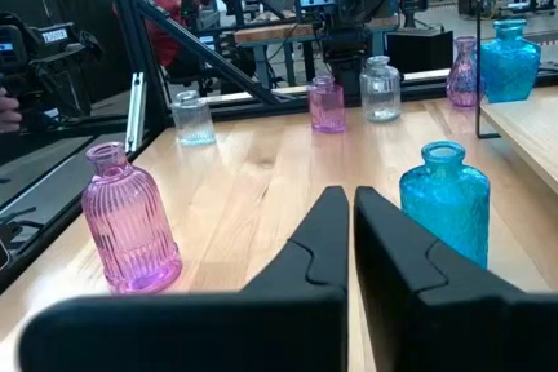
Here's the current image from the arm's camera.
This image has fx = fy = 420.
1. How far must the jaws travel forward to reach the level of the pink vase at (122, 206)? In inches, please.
Roughly 7.5 inches ahead of the tips.
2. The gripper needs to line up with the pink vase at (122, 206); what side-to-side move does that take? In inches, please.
Something like 6.0 inches to the left.
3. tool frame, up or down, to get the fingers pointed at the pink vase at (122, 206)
You'd move down.
